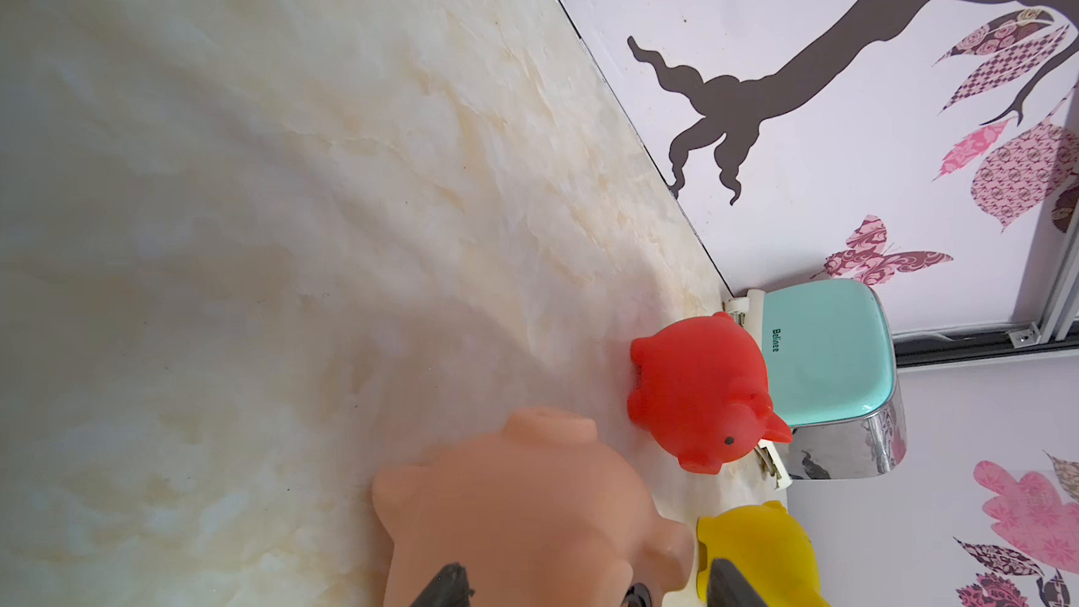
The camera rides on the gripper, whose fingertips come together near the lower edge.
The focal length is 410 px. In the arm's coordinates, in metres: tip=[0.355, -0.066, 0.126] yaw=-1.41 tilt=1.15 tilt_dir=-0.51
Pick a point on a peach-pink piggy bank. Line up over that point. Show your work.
Peach-pink piggy bank: at (531, 505)
Spot straight below the gripper: (420, 564)
Offset right in the picture ≈ 0.012 m
Offset up in the picture ≈ 0.016 m
Picture right, in the arm's axes = (cos(yaw), sin(yaw)) = (cos(-1.41), sin(-1.41)) = (0.160, -0.987)
Picture up, in the arm's axes = (-sin(yaw), cos(yaw)) = (0.987, 0.160)
Move = offset right × picture right + offset up × picture up = 0.012 × (0.160, -0.987) + 0.016 × (0.987, 0.160) = (0.018, -0.009) m
Target = tip + move = (0.355, -0.066) + (0.018, -0.009) = (0.373, -0.075) m
Distance to move = √(0.018² + (-0.009)²) = 0.02012 m
Lined up before moving (within 0.02 m)? 0.02012 ≥ 0.02, so no
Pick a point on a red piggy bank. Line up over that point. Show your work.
Red piggy bank: at (699, 400)
Spot straight below the gripper: (420, 564)
Offset right in the picture ≈ 0.201 m
Offset up in the picture ≈ 0.083 m
Picture right, in the arm's axes = (cos(yaw), sin(yaw)) = (cos(-1.41), sin(-1.41)) = (0.160, -0.987)
Picture up, in the arm's axes = (-sin(yaw), cos(yaw)) = (0.987, 0.160)
Move = offset right × picture right + offset up × picture up = 0.201 × (0.160, -0.987) + 0.083 × (0.987, 0.160) = (0.114, -0.185) m
Target = tip + move = (0.355, -0.066) + (0.114, -0.185) = (0.469, -0.251) m
Distance to move = √(0.114² + (-0.185)²) = 0.217 m
Lined up before moving (within 0.02 m)? 0.217 ≥ 0.02, so no
